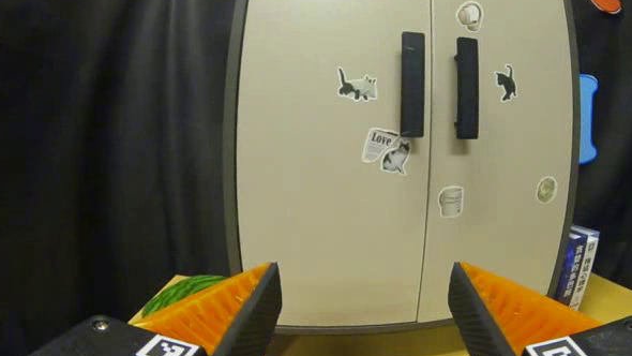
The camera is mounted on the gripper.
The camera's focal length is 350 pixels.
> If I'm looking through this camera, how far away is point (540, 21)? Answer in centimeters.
37.2
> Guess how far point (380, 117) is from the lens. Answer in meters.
0.395
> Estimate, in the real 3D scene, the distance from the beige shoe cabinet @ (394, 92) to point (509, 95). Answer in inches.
6.6
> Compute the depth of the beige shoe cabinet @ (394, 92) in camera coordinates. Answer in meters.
0.389
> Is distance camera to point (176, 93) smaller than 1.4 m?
yep
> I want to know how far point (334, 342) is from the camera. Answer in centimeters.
56.6
